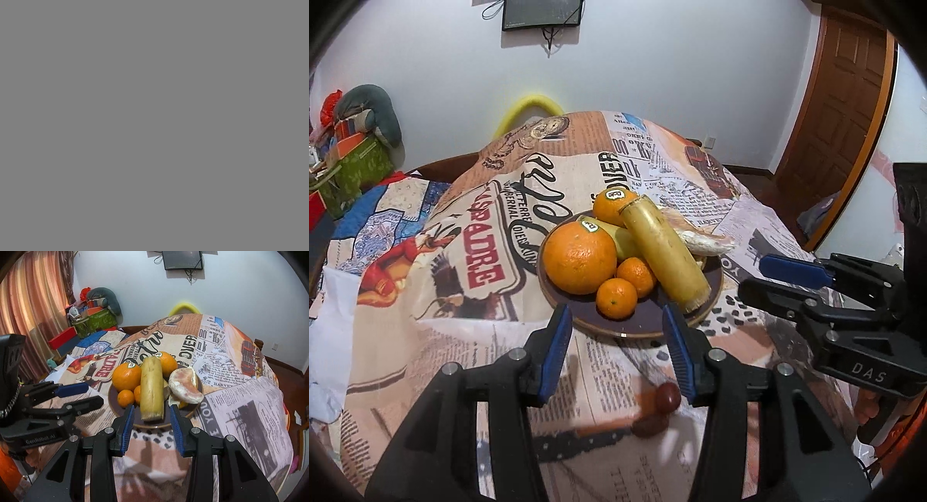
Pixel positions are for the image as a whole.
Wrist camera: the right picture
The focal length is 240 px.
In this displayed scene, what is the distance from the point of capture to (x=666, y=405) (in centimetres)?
14.3

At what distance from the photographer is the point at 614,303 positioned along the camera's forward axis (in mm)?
183

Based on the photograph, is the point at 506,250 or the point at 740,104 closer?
the point at 506,250

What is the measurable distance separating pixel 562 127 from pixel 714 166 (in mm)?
381

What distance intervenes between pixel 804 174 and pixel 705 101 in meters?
1.101

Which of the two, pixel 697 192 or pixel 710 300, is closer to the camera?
pixel 710 300

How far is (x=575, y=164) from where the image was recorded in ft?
1.318

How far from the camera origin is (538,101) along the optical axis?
1.061 m

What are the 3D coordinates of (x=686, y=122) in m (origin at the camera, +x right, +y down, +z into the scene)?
(0.465, -0.882, 1.431)

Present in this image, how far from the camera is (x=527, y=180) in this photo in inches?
13.33

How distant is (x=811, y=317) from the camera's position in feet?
0.276

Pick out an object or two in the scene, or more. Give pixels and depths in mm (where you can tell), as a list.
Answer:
- dark round plate (641, 329): 182 mm
- yellow cane-like cylinder (664, 254): 189 mm
- green pear (618, 240)
- wooden door (841, 96)

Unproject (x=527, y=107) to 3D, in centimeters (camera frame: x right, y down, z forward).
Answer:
(-50.7, -78.2, 106.3)

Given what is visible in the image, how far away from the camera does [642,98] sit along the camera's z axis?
4.081ft

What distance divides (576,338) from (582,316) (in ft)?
0.066

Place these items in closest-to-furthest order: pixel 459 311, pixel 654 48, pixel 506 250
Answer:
pixel 459 311 < pixel 506 250 < pixel 654 48

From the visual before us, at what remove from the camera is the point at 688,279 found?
0.182 meters

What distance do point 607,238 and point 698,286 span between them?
8.7 cm
